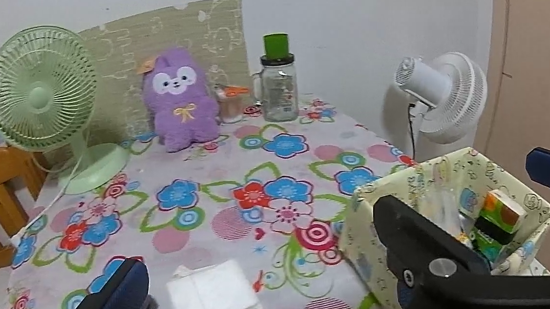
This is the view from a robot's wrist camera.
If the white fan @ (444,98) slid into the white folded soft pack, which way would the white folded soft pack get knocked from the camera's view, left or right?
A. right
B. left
B

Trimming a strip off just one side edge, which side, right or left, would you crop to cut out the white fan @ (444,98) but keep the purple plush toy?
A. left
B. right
B

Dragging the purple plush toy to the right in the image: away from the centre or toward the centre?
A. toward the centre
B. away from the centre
A

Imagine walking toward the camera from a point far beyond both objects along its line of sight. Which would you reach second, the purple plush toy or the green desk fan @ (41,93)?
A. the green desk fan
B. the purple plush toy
A

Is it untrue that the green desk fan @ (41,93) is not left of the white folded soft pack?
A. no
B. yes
B

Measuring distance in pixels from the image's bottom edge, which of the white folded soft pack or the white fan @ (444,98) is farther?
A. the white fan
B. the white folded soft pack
A

